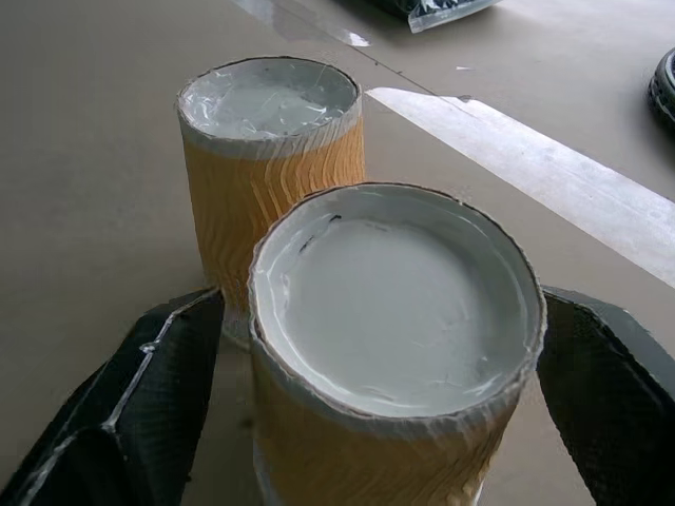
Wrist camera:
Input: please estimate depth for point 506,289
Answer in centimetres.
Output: 7.3 cm from the camera.
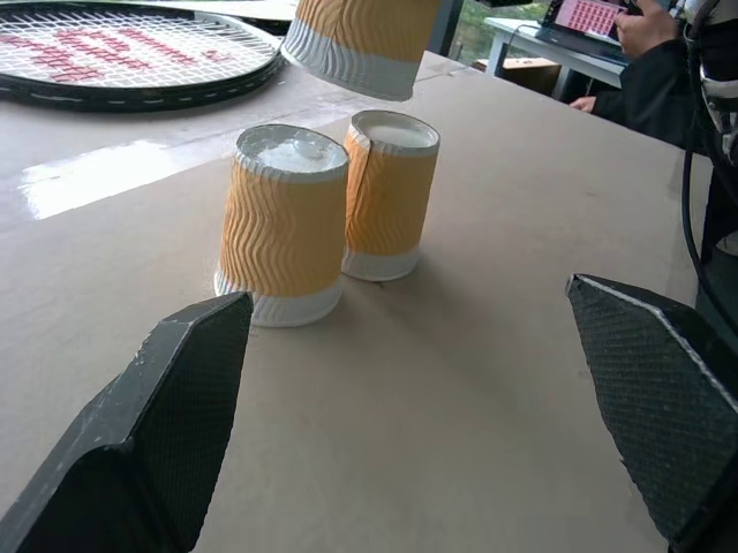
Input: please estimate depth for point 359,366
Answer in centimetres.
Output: 22.6 cm from the camera.
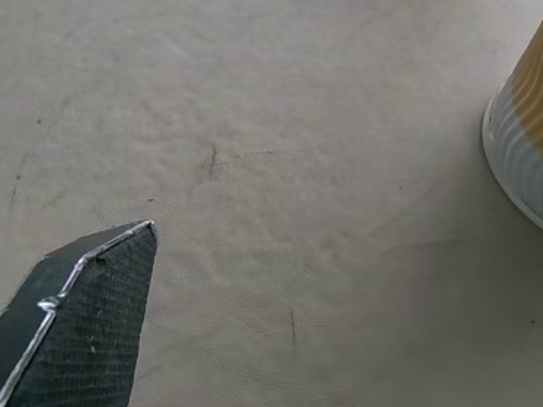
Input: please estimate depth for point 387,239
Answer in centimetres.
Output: 15.7 cm from the camera.
